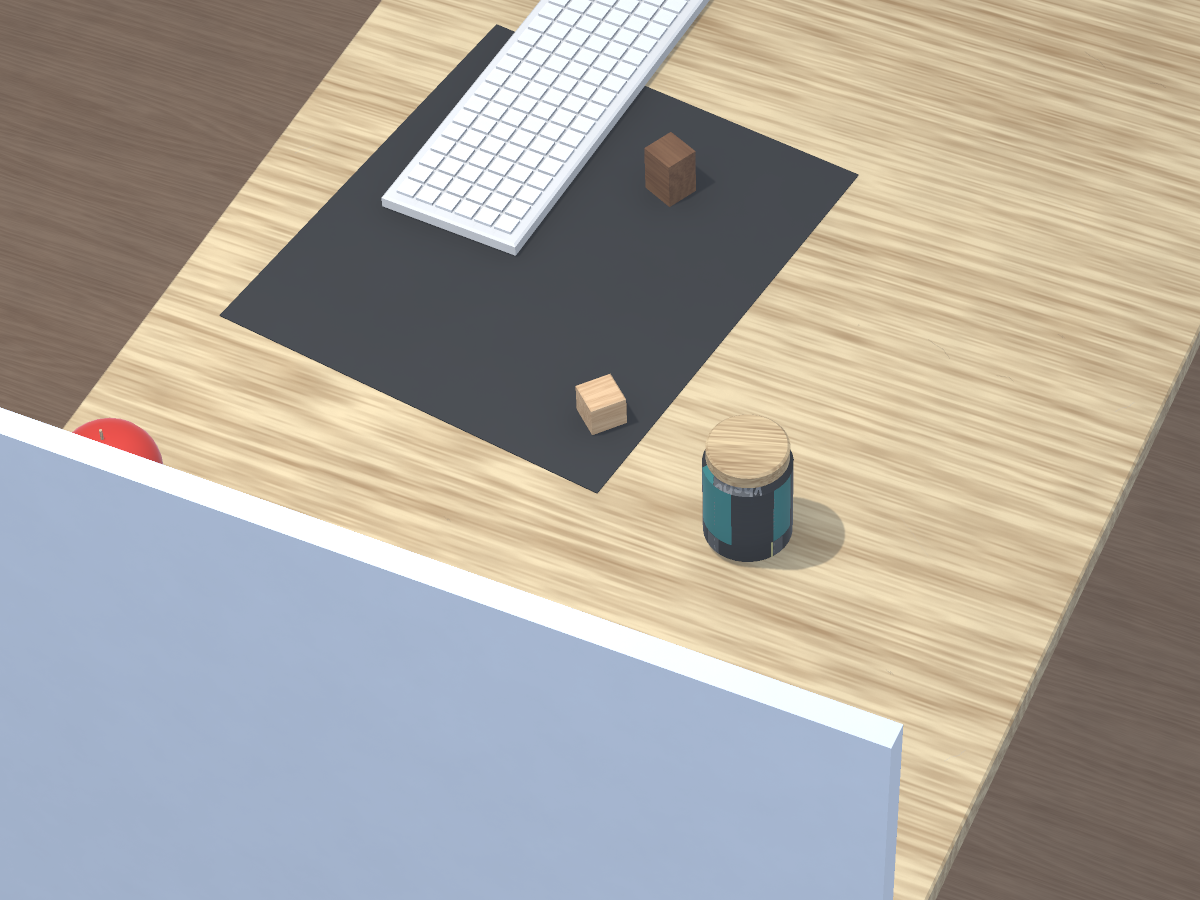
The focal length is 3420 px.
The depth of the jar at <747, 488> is 2.58 meters.
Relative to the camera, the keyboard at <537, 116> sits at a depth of 2.95 meters.
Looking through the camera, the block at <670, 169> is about 2.87 meters away.
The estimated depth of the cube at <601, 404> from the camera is 2.71 meters.
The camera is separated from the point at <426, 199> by 2.89 meters.
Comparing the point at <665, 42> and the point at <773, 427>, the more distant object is the point at <665, 42>.
